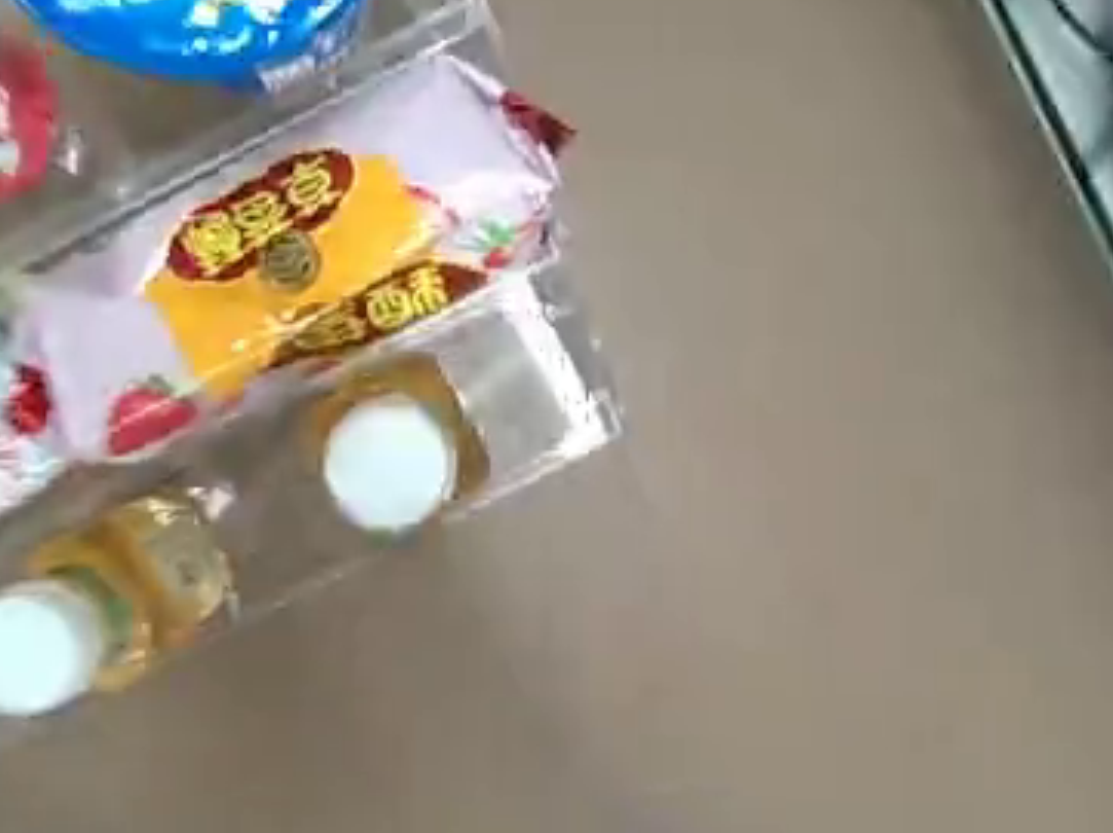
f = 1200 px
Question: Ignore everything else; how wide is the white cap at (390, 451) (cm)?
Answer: 4.1

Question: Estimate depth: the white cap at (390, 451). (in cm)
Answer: 36.5

